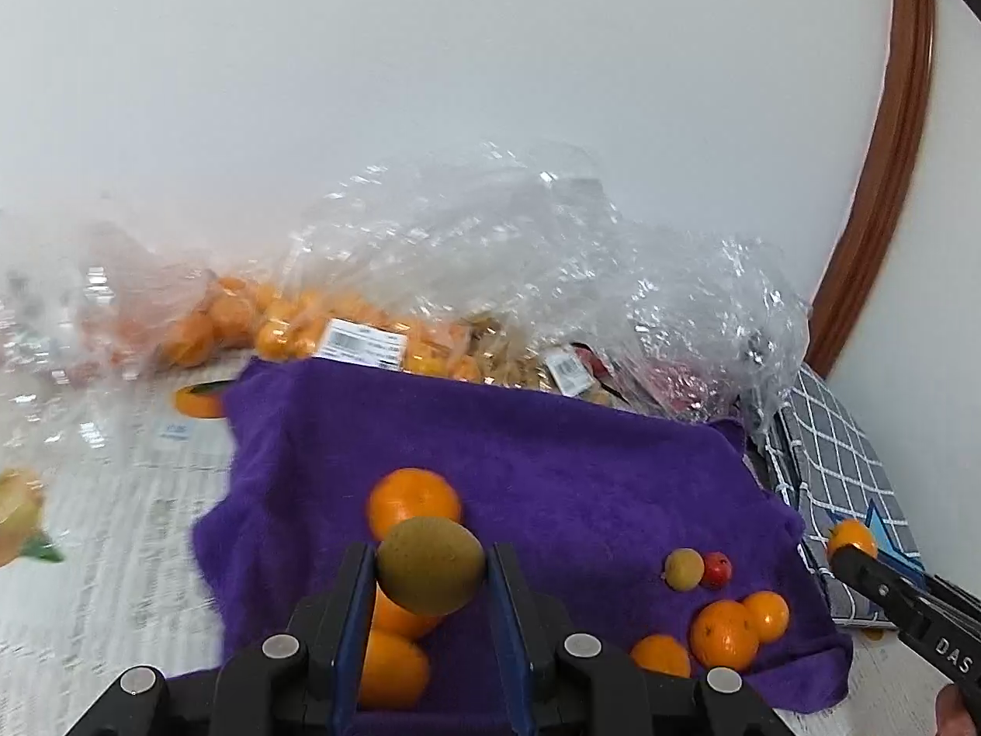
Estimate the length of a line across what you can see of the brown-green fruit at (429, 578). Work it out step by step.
Real span ≈ 2.5 cm
Edges: (426, 615), (435, 517)
Span in the image = √((435 − 426)² + (615 − 517)²) = 98 px
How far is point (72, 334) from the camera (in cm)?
22.0
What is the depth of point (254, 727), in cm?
5.7
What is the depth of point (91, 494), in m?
0.204
